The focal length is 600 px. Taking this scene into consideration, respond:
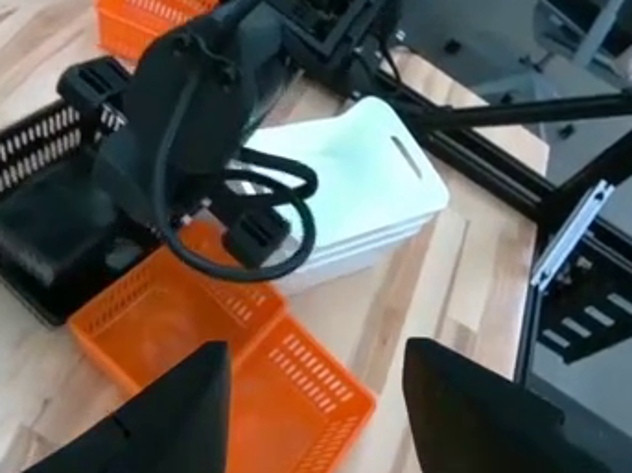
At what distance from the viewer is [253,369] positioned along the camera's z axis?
1.765 feet

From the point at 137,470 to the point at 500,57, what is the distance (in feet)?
10.179

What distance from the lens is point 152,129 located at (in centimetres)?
31.0

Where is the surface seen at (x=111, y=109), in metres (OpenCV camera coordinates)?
(-0.135, -0.084, 0.386)

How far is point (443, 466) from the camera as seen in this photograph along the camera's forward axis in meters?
0.089

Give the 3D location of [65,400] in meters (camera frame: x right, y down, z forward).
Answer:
(-0.196, 0.128, 0.445)

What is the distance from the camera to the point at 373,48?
84.1cm

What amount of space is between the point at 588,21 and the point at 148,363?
2.384 meters

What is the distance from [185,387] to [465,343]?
640 mm

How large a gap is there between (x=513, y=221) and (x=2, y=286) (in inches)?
25.94

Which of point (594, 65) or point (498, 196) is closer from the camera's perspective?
point (498, 196)

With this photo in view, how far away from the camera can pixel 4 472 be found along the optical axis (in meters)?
0.399

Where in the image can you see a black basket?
(26, 203)

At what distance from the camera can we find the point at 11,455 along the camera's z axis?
40.6 cm

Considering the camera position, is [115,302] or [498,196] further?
[498,196]

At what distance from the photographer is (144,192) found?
336 mm

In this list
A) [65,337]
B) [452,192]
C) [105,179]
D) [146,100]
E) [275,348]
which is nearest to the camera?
[146,100]

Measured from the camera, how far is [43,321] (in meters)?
0.465
